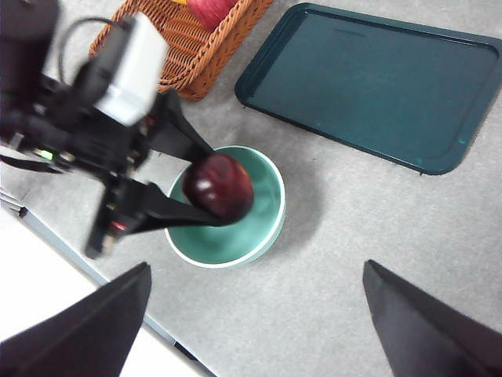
Tell me how far the end effector's fingertips are from the dark teal tray near x=376, y=78. Round it. The gap is 33 cm.
Tell me how far the end effector's fingertips are from the plum near x=221, y=186. Round it. The gap is 17 cm.
